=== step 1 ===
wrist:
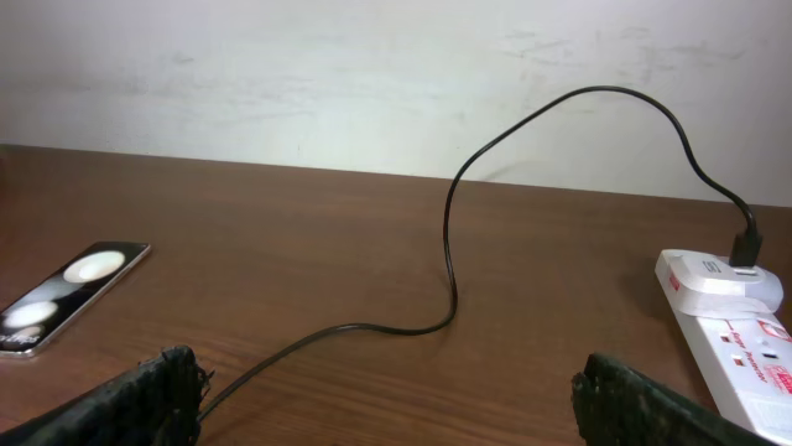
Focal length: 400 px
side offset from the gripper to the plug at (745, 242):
Right by 10 inches
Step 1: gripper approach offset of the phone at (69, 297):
10 inches
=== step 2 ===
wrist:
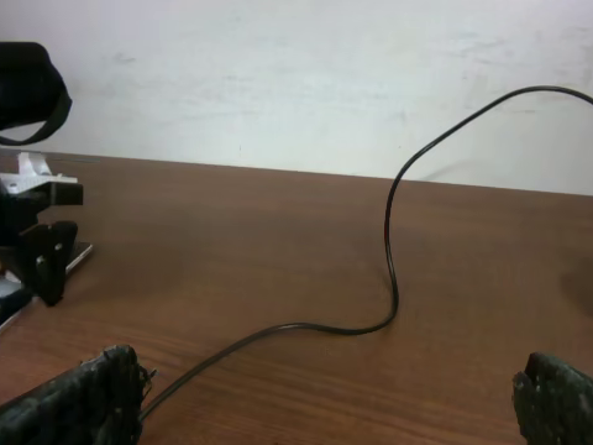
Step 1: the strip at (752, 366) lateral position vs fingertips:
Right by 9 inches
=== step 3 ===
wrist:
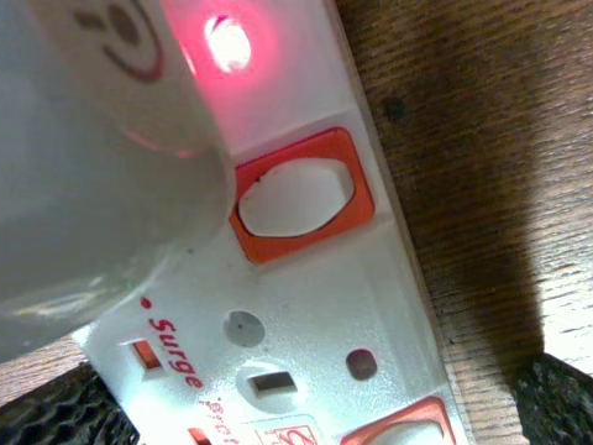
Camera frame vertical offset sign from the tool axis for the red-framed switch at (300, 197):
Up
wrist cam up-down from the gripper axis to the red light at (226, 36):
Up by 3 inches
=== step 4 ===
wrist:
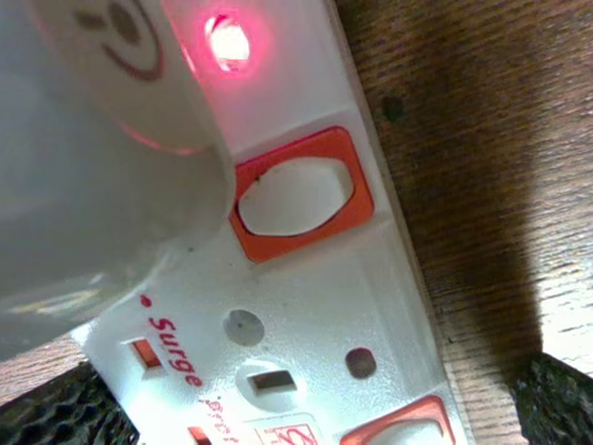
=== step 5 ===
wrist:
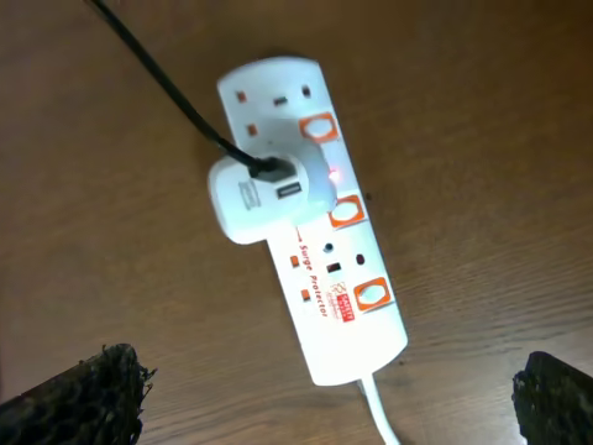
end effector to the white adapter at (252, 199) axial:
5 inches
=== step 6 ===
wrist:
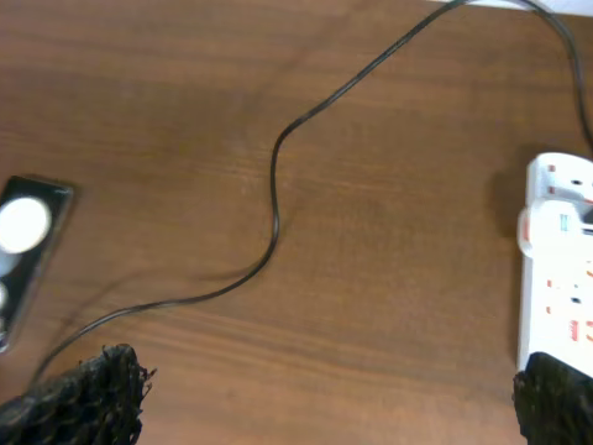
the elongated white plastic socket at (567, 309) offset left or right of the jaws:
Right by 8 inches
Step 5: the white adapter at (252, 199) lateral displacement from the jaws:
Left by 2 inches
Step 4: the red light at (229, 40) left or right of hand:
Left
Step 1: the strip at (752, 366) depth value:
11 inches
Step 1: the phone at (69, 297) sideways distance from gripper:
Left by 12 inches
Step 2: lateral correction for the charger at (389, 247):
Right
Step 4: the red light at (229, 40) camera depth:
2 inches
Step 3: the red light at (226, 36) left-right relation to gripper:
Left
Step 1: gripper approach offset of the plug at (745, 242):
8 inches
